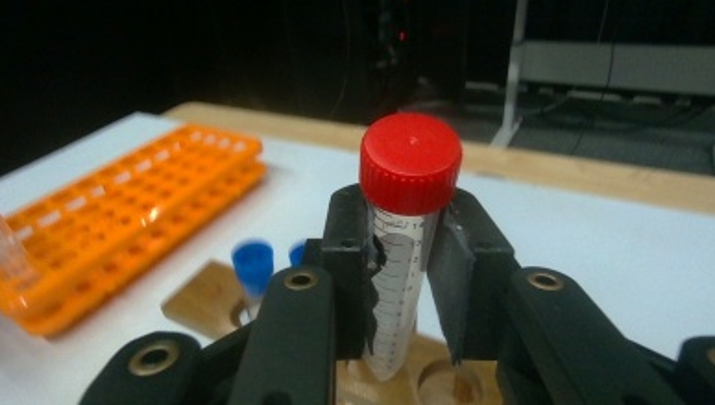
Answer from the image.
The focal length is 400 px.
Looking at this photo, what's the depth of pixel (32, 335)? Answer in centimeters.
About 29.4 cm.

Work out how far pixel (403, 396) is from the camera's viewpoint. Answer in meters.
0.143 m, roughly.

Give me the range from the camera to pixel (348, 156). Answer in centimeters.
Estimated at 46.2 cm.

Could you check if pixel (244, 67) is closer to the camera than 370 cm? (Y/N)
Y.

